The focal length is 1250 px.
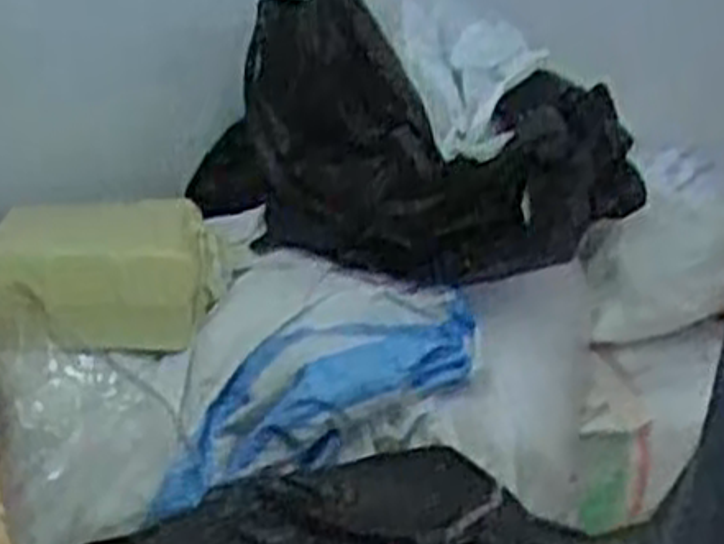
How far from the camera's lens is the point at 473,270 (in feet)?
4.075

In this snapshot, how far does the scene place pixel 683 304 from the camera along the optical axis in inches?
56.16

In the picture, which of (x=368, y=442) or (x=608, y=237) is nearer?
(x=368, y=442)

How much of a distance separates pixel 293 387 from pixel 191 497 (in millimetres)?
136

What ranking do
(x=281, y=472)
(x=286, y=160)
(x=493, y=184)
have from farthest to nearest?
1. (x=286, y=160)
2. (x=493, y=184)
3. (x=281, y=472)

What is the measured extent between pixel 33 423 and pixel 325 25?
1.611ft

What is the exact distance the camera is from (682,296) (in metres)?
1.422

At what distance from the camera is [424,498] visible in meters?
1.053

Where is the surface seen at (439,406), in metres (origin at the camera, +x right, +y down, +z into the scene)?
(0.069, 0.122, 1.147)

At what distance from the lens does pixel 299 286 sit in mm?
1307

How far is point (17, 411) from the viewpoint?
1177mm

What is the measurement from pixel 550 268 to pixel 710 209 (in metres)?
0.239

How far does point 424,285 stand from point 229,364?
21.7 cm

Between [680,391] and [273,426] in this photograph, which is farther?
[680,391]

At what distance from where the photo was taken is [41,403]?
46.83 inches

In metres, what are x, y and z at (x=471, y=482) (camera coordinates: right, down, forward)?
(0.092, 0.176, 1.063)

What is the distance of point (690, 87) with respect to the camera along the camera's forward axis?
149.3 centimetres

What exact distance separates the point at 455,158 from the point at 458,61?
16.9cm

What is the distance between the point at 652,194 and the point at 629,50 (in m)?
0.183

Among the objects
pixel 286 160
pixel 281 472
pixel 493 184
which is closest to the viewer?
pixel 281 472

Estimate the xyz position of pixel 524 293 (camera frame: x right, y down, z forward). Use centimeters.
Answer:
(16.1, 2.1, 125.8)

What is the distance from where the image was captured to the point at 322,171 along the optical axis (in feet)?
4.573
